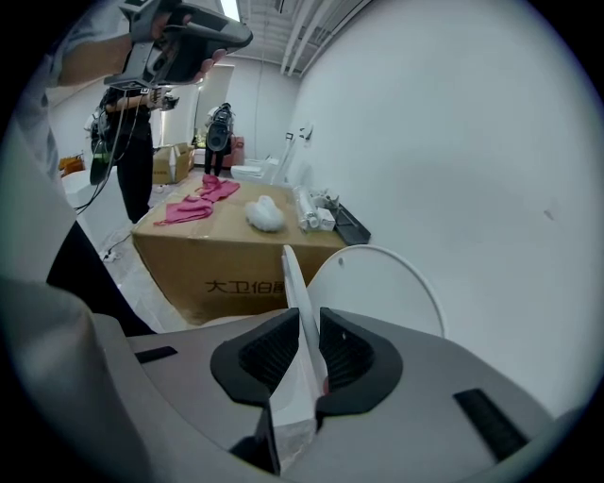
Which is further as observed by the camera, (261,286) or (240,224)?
(261,286)

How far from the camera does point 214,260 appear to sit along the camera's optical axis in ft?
1.304

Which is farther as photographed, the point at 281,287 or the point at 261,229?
the point at 281,287

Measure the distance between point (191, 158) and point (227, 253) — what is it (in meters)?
3.389

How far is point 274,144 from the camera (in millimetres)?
2886

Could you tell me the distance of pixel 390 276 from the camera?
20.6 cm

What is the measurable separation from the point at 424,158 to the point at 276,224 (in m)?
0.507

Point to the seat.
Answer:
(293, 278)

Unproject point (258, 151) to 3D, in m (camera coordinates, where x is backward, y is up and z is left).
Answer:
(-2.932, 2.082, 1.141)

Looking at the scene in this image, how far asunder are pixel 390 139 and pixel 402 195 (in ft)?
0.797

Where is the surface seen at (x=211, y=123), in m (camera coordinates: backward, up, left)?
(-1.685, 1.925, 1.559)

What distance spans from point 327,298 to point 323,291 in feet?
0.076

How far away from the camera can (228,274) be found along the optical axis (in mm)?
446

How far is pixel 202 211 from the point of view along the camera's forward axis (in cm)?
43.7

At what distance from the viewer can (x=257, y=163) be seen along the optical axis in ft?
7.880

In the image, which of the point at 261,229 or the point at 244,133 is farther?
the point at 244,133

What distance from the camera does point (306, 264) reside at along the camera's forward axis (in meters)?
0.504

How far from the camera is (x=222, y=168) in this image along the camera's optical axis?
8.525 feet
